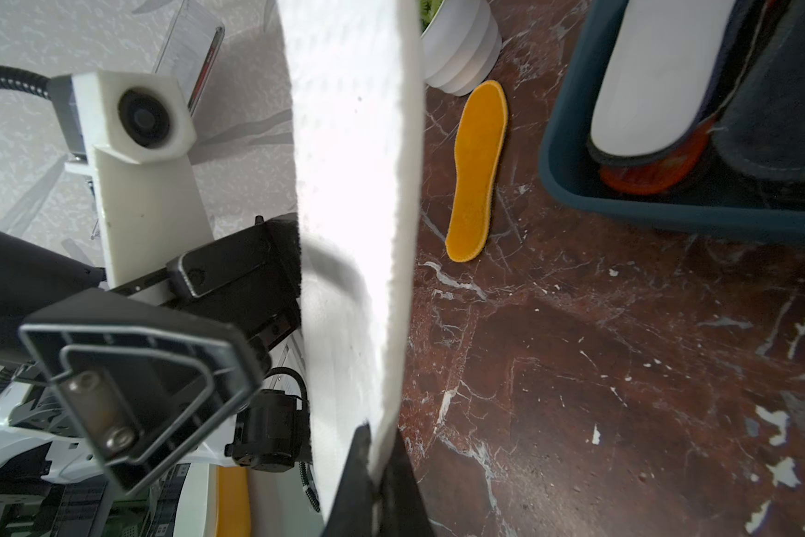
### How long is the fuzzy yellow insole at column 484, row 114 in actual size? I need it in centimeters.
around 23.6 centimetres

